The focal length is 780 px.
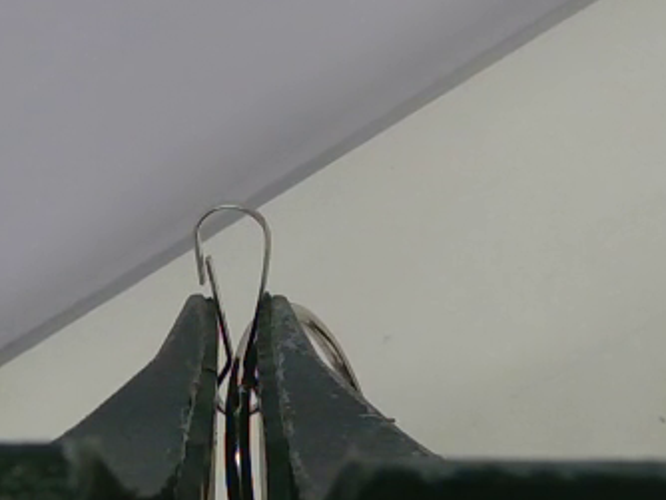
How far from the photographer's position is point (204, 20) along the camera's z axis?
21.92 inches

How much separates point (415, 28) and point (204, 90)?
0.567 feet

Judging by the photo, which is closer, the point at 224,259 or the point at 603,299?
the point at 603,299

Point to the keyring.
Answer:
[230, 210]

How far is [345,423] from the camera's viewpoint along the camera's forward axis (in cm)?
8.7

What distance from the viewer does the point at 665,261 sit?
18.35 inches

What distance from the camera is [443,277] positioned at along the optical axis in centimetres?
52.8

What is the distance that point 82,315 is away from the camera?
2.234ft

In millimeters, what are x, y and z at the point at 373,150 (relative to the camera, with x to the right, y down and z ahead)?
(31, -80, 627)

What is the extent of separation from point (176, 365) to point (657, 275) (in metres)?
0.413

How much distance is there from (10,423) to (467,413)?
1.288 ft

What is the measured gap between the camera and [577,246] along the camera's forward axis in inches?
19.57

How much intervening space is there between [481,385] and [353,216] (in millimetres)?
177

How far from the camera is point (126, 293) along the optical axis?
66.6 cm

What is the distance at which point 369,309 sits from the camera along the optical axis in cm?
54.0

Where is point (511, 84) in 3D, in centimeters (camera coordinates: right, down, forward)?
(13.3, -12.5, 59.9)

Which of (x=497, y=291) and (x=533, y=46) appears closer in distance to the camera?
(x=497, y=291)

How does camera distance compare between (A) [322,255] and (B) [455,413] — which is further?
(A) [322,255]
